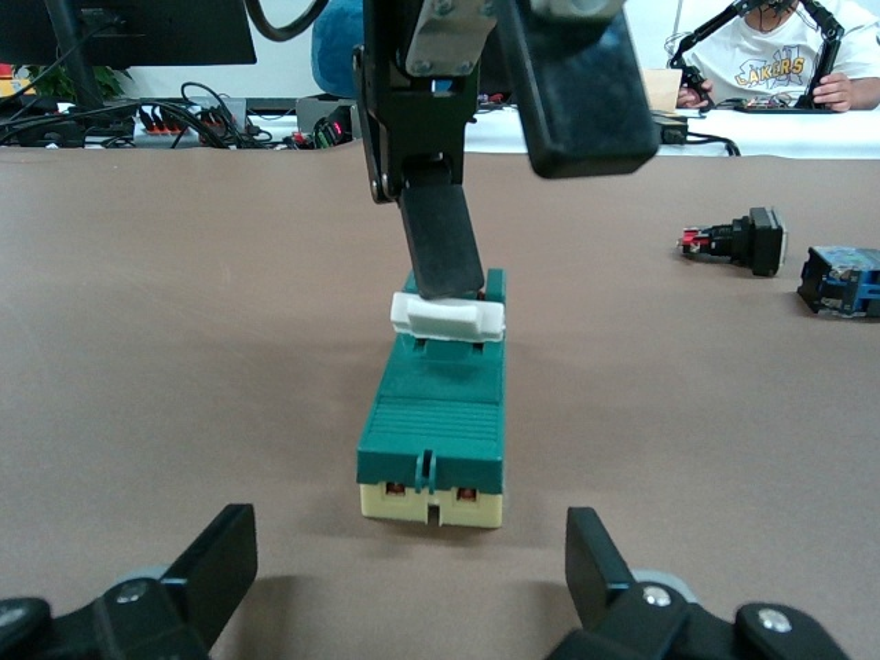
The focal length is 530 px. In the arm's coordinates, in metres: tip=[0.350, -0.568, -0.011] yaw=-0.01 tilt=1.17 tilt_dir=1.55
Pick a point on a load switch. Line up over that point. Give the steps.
Load switch: at (433, 411)
Going straight down, the gripper lands at: (410, 537)
Offset right in the picture ≈ 0.007 m
Offset up in the picture ≈ 0.022 m
Picture right, in the arm's axes = (cos(yaw), sin(yaw)) = (cos(-0.01), sin(-0.01)) = (1.000, -0.010)
Picture up, in the arm's axes = (-sin(yaw), cos(yaw)) = (0.010, 1.000)
Move = offset right × picture right + offset up × picture up = 0.007 × (1.000, -0.010) + 0.022 × (0.010, 1.000) = (0.007, 0.022) m
New position = tip + move = (0.350, -0.568) + (0.007, 0.022) = (0.357, -0.546) m
Length of the move = √(0.007² + 0.022²) = 0.023 m
Lined up to begin with (within 0.02 m)? 0.023 ≥ 0.02, so no
